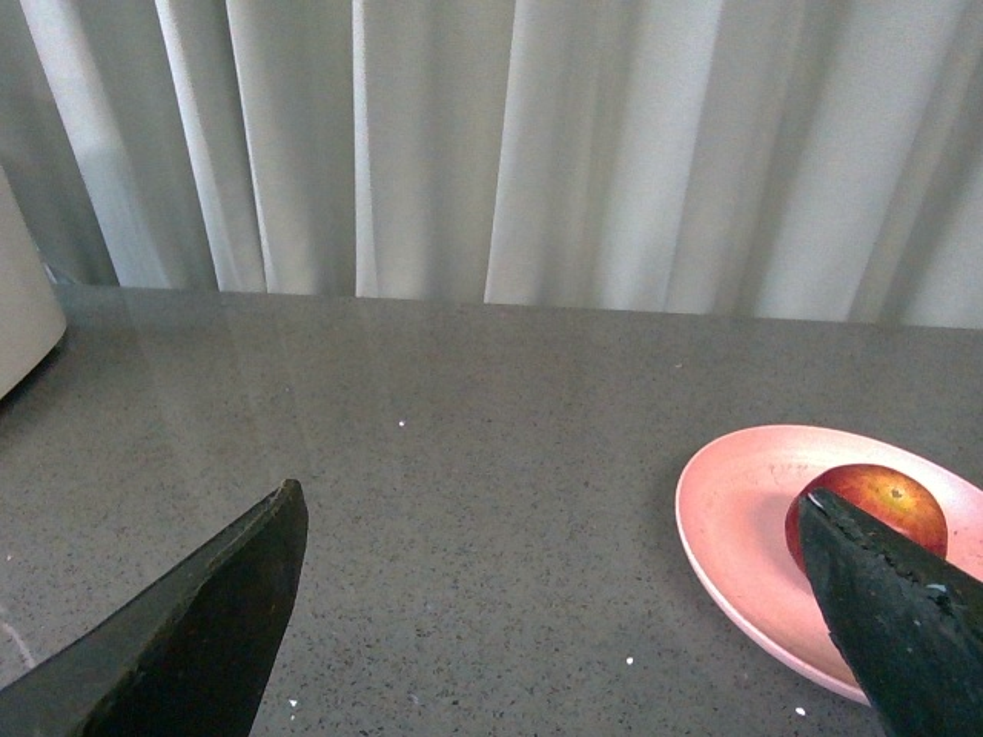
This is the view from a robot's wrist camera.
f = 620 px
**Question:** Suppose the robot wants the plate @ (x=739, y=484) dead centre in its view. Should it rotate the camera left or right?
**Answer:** Right.

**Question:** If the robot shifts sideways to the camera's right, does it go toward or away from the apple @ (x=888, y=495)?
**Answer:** Toward.

